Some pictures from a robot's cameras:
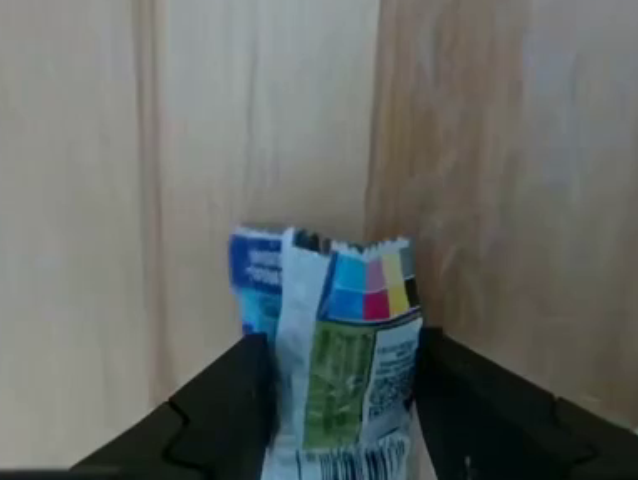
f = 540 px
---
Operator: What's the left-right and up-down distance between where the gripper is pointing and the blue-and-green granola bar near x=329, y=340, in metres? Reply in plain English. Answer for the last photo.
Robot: The in-plane displacement between the gripper axis and the blue-and-green granola bar near x=329, y=340 amounts to 0.003 m to the left and 0.009 m up.
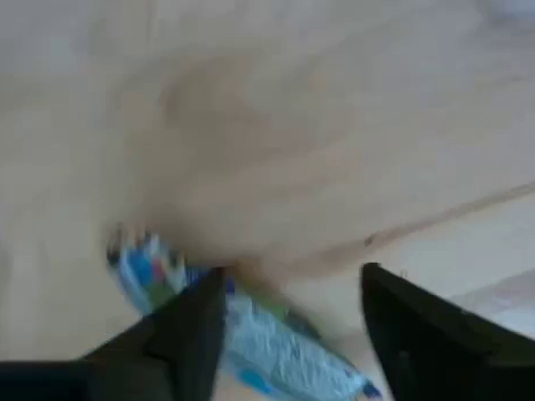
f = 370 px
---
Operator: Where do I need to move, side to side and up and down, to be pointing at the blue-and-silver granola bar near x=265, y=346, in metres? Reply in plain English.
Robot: To line the gripper up with the blue-and-silver granola bar near x=265, y=346, it should move 0.006 m to the left and 0.051 m down.
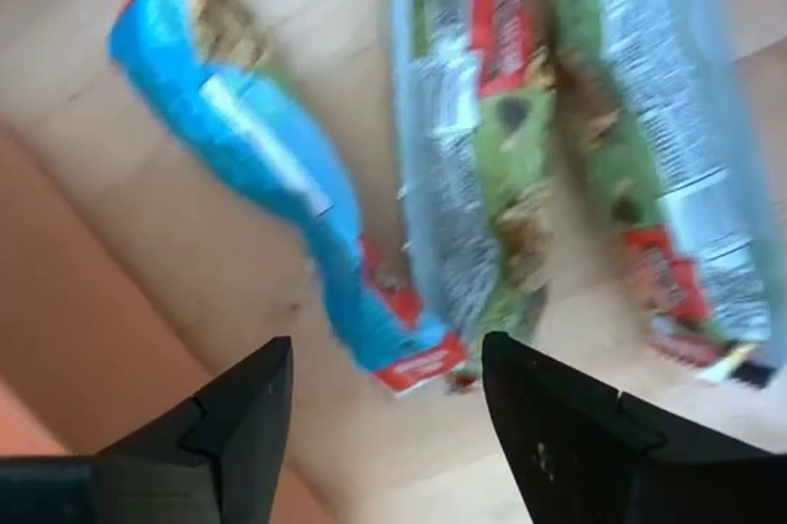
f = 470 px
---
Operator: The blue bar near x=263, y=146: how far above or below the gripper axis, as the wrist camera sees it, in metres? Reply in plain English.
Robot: To bring the jaws onto the blue bar near x=263, y=146 vertically in the wrist view, the gripper should travel 0.044 m up.
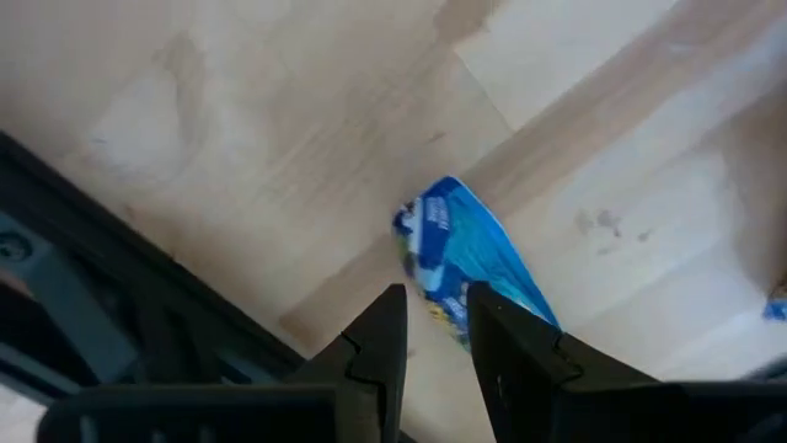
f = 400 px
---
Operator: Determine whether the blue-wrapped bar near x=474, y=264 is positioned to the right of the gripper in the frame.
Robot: Yes
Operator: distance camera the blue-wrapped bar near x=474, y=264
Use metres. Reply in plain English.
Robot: From the lens, the blue-wrapped bar near x=474, y=264 is about 0.153 m away.
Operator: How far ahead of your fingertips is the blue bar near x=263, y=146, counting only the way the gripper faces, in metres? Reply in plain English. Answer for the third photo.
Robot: Along the gripper's pointing direction, the blue bar near x=263, y=146 lies ahead of the fingertips by 0.021 m.
